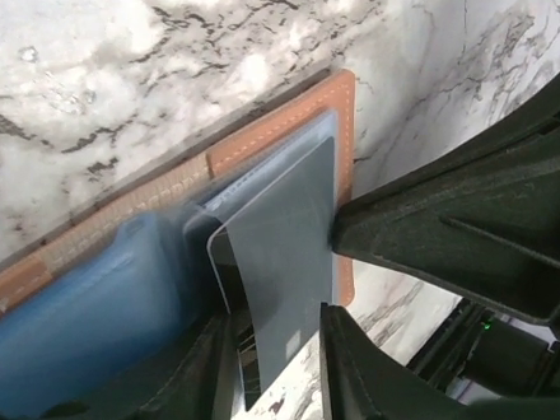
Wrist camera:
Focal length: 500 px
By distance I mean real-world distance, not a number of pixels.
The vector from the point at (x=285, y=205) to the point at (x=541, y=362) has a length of 14 inches.
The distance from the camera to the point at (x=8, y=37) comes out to 3 inches.
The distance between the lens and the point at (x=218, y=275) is 5 inches.
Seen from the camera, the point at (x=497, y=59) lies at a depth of 10 inches.
